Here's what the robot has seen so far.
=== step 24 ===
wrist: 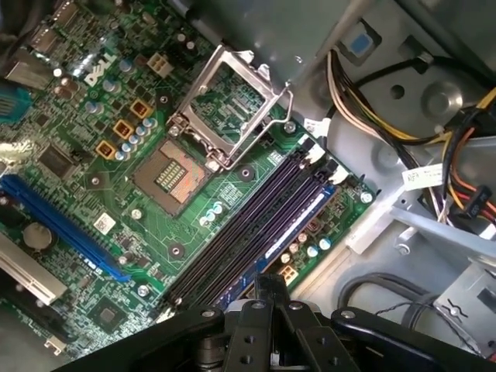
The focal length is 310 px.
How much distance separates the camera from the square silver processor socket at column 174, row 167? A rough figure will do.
0.21 m
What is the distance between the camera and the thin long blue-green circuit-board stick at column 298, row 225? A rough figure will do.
0.19 m
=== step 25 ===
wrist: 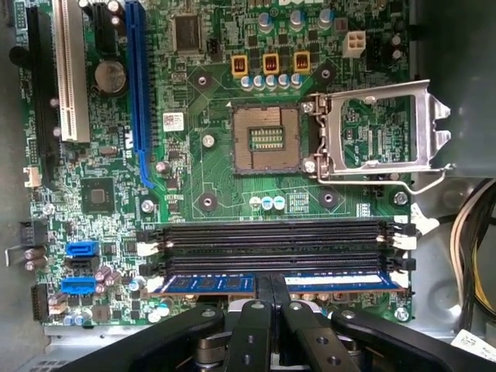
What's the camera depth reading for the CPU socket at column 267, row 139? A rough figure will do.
0.19 m
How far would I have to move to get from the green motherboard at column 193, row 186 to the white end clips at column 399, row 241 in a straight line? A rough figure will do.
0.13 m
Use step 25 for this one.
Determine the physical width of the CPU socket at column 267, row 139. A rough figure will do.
0.04 m
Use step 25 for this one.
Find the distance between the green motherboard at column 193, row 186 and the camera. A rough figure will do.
0.19 m
